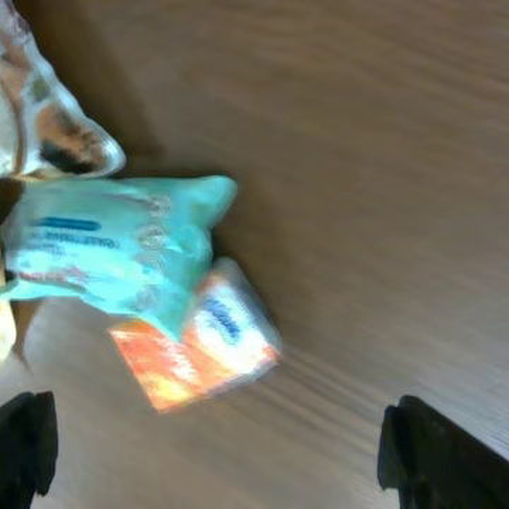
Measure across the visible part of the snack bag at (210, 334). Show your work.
Physical span ≈ 7.5 cm
Endpoints: (138, 379), (259, 305)
Apparent span = sqrt((259 - 138)^2 + (379 - 305)^2) = 142 px
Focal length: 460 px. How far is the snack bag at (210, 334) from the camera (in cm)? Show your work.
Distance = focal length * physical span / apparent span = 460 * 7.5 / 142 = 24.3 cm
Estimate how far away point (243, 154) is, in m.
0.225
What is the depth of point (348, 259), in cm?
21.7
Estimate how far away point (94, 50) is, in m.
0.242
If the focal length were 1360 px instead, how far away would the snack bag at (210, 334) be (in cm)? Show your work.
Distance = focal length * physical span / apparent span = 1360 * 7.5 / 142 = 71.8 cm
